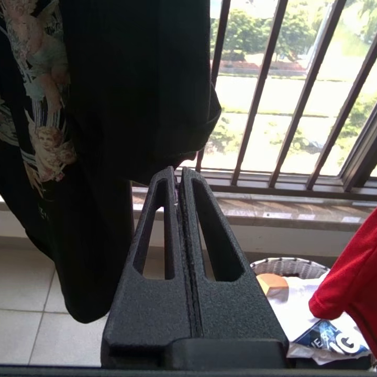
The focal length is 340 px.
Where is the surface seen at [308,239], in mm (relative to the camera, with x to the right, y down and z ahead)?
(423, 185, 1274)

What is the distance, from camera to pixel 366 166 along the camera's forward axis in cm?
120.2

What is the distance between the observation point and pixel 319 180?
1.262 metres

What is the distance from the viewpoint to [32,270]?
1264mm

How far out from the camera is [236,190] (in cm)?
121.7

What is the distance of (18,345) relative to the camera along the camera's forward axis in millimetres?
1062

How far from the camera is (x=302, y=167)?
1.247 meters

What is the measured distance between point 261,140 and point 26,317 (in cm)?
101.3

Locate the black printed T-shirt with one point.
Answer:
(47, 104)

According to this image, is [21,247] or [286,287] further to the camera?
[21,247]

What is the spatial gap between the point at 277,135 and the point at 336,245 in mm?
472

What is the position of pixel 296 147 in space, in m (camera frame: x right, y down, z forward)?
(0.353, -0.135, 1.185)

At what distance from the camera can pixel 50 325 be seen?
1128mm

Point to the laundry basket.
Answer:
(290,266)

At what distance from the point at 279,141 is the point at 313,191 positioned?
0.722ft

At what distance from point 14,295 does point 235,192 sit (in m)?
0.890

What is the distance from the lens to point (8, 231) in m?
1.279
